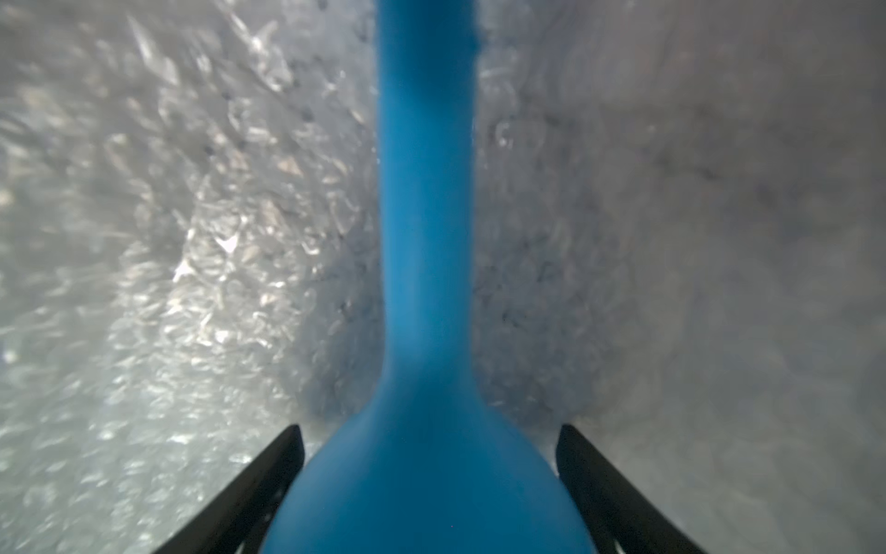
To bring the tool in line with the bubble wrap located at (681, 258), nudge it right.
